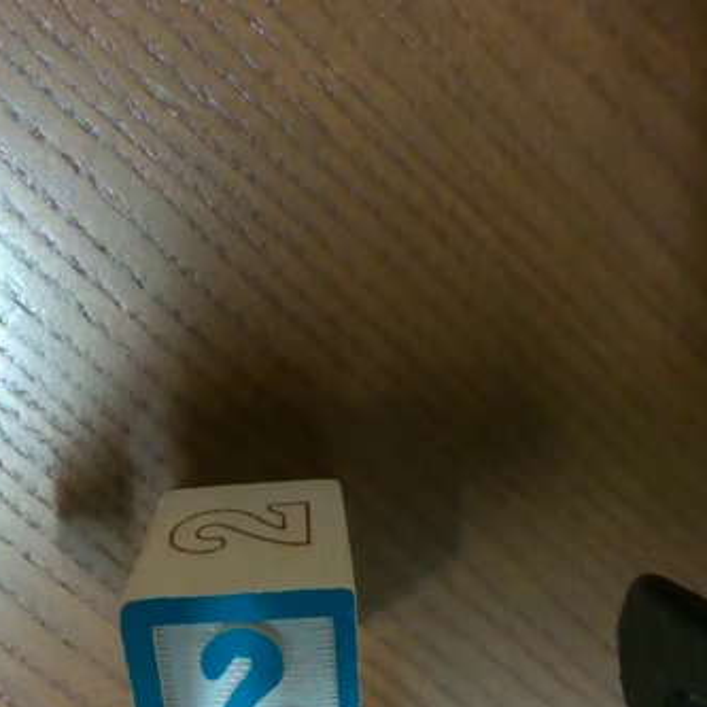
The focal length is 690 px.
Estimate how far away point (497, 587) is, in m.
0.117
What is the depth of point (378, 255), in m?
0.101
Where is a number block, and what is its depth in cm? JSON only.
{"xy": [236, 604], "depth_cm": 8.4}
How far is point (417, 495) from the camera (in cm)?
11.3
